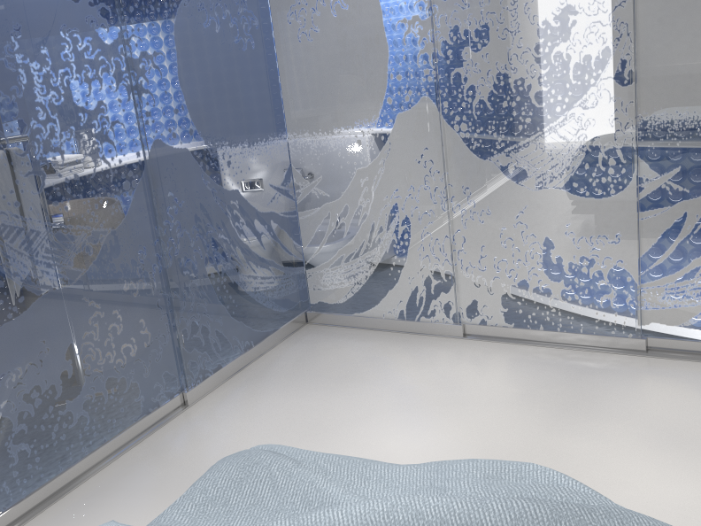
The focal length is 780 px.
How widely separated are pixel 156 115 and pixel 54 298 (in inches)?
35.9

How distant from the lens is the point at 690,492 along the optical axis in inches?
102

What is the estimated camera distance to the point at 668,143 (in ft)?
10.9

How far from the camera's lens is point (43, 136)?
2841 millimetres

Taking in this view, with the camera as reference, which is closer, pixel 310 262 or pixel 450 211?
pixel 450 211

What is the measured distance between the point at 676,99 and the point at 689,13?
336 mm

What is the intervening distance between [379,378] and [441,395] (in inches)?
13.6

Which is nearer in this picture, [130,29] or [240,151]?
[130,29]

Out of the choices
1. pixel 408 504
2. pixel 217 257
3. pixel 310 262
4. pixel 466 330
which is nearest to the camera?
pixel 408 504

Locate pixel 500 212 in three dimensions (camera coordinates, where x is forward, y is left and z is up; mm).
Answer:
(3730, -704, 236)

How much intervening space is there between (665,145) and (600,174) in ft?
0.92

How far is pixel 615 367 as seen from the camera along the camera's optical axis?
3.51 m

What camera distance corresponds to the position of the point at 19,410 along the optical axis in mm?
2803

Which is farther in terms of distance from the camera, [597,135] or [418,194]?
[418,194]

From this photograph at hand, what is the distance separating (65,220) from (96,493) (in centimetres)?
104

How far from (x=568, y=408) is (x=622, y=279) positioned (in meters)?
0.70

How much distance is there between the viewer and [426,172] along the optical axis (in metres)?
3.82

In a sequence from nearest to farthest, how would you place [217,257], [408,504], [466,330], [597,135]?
[408,504]
[597,135]
[217,257]
[466,330]

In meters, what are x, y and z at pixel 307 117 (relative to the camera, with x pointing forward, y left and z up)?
(4.04, 0.22, 0.75)

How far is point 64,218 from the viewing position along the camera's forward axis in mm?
2940

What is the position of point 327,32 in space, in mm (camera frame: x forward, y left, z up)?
(3838, 116, 1135)

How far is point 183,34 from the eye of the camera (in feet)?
11.3

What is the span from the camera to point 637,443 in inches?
115
